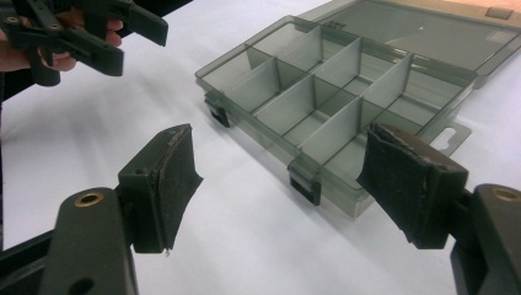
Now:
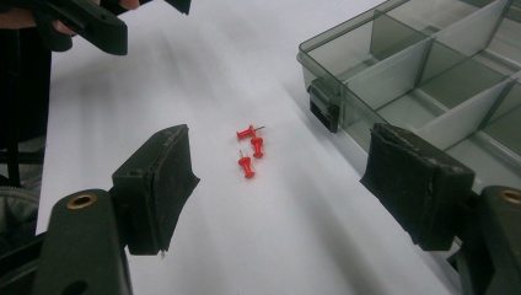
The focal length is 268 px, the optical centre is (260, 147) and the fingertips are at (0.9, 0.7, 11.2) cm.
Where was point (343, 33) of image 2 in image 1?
[226, 62]
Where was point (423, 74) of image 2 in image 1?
[282, 80]
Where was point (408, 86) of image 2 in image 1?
[275, 89]
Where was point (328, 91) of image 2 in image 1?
[214, 98]
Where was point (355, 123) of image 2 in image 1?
[241, 121]
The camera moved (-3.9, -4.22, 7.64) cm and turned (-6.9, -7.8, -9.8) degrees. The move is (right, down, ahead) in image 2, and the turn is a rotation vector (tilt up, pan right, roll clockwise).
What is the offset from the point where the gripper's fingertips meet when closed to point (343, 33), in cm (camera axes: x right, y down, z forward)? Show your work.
In image 1: (226, 62)
Lens distortion: small
Without the rotation = (226, 62) rotated by (6.9, 7.8, 9.8) degrees = (280, 24)
Disparity in x = 280 - 343 = -63 px
Pixels from centre = 280 - 260 = 20 px
Depth = (focal length * move right - pixels from centre * move ahead) / disparity = (268 * (-3.9) - 20 * 7.64) / (-63) = (-1045.2 - 152.8) / (-63) = -1198 / (-63) = 19.0 cm
Right of the camera = (x - centre x) * depth / focal length = (343 - 260) * 19.0 / 268 = 5.9 cm
Down from the camera = (y - centre y) * depth / focal length = (33 - 147) * 19.0 / 268 = -8.1 cm
Offset = (right, down, depth) - fingertips = (5.9, -8.1, 19.0) - (0.9, 0.7, 11.2) = (5.0, -8.8, 7.8) cm
Would the fingertips close on that exact spot? no
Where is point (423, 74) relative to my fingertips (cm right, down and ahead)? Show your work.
In image 1: (282, 80)
Lens distortion: small
Without the rotation = (282, 80) rotated by (6.9, 7.8, 9.8) degrees = (336, 51)
Disparity in x = 336 - 423 = -87 px
Pixels from centre = 336 - 260 = 76 px
Depth = (focal length * move right - pixels from centre * move ahead) / disparity = (268 * (-3.9) - 76 * 7.64) / (-87) = (-1045.2 - 580.64) / (-87) = -1625.84 / (-87) = 18.7 cm
Right of the camera = (x - centre x) * depth / focal length = (423 - 260) * 18.7 / 268 = 11.4 cm
Down from the camera = (y - centre y) * depth / focal length = (74 - 147) * 18.7 / 268 = -5.1 cm
Offset = (right, down, depth) - fingertips = (11.4, -5.1, 18.7) - (0.9, 0.7, 11.2) = (10.5, -5.8, 7.5) cm
Would the fingertips close on that exact spot? no
